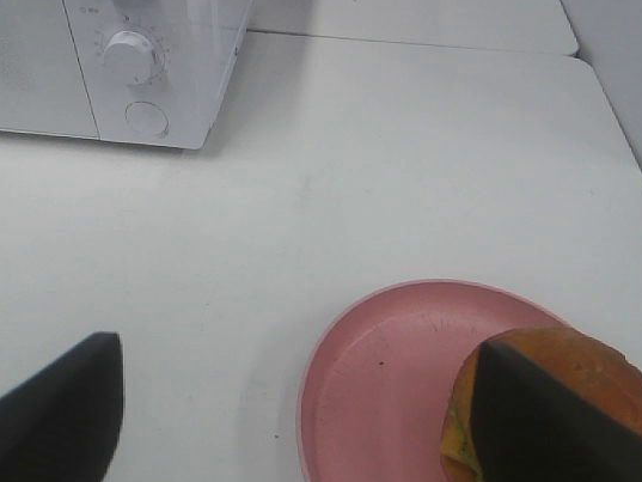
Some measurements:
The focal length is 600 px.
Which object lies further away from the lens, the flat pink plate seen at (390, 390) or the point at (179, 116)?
The point at (179, 116), by depth.
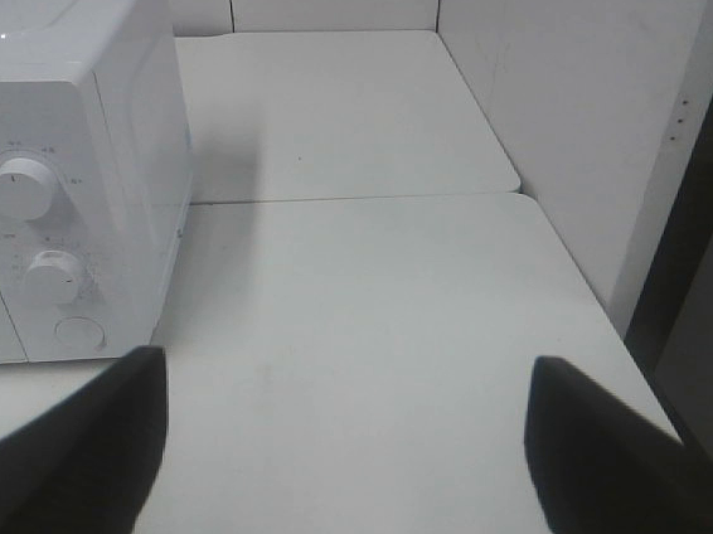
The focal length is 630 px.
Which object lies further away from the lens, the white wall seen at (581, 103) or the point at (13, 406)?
The white wall seen at (581, 103), by depth.
